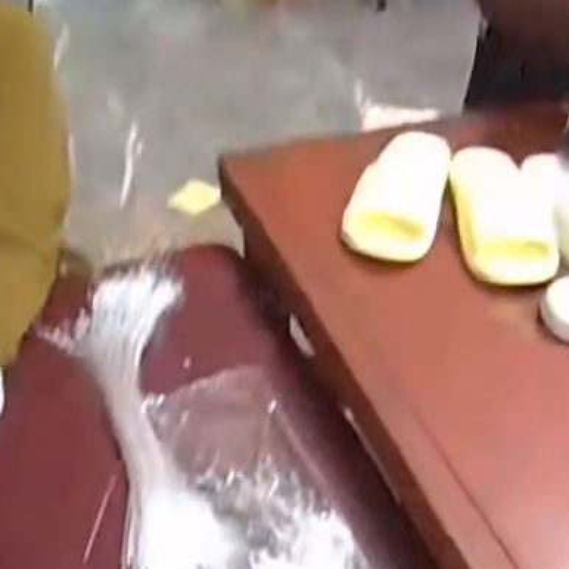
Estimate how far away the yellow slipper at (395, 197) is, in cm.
108.2
